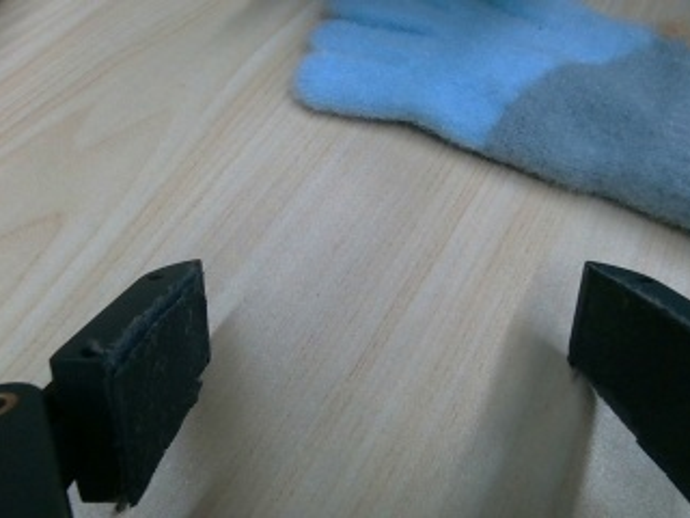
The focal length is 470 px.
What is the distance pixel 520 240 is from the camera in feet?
0.383

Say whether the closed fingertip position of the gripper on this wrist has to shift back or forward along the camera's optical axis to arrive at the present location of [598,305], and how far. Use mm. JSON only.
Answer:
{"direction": "back", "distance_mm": 33}

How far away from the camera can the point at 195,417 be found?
9.7cm

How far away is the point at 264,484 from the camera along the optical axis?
9.1 centimetres

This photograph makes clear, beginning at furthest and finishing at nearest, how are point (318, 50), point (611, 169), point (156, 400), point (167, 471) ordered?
point (318, 50), point (611, 169), point (167, 471), point (156, 400)

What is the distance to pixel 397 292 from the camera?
110mm

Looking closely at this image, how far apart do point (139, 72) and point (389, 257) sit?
10.0 cm

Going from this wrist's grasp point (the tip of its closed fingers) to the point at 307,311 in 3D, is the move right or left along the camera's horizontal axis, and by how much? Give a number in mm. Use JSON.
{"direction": "left", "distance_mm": 19}

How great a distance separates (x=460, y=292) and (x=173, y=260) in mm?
70

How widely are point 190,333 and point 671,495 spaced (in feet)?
0.317

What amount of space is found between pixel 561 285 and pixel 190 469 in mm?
91

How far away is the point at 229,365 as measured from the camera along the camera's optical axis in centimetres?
10.2

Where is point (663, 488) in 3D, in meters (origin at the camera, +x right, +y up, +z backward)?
(0.062, -0.045, -0.090)

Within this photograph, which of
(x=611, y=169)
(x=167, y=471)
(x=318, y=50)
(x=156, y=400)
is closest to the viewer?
(x=156, y=400)

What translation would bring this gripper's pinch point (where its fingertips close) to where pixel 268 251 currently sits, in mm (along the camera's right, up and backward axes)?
(-29, 9, -2)

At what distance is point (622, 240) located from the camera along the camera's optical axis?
4.58 inches

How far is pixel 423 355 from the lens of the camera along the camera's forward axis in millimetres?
103

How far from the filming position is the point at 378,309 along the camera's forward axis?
4.26 inches

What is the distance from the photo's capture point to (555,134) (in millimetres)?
118

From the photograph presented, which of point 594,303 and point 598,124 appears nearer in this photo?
point 594,303

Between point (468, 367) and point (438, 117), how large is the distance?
66 millimetres

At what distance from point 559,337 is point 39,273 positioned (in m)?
0.123

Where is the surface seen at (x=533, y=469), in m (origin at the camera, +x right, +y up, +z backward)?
(0.037, -0.042, -0.092)

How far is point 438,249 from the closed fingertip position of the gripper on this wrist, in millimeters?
16

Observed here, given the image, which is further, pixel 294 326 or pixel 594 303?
pixel 294 326

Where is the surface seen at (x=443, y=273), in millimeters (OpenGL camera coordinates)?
(24, -3, -113)
